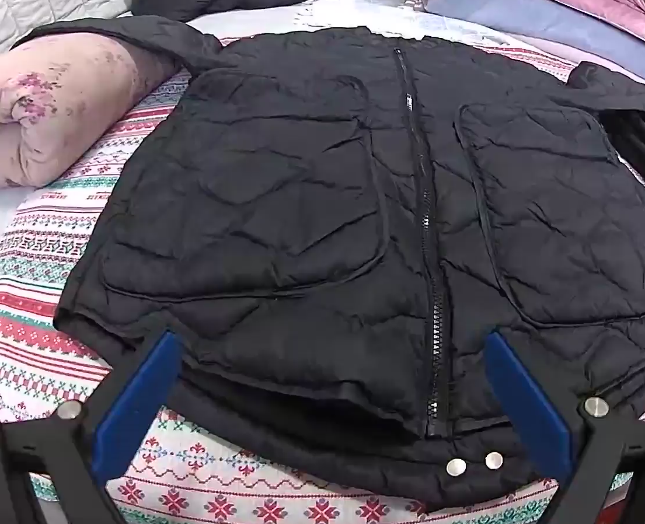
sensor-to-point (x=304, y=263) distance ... 9.3 in
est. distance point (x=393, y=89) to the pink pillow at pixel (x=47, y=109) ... 16.5 in
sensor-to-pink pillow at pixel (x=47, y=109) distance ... 11.6 in
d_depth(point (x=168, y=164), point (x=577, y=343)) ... 4.3 in
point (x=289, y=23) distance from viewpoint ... 26.6 in
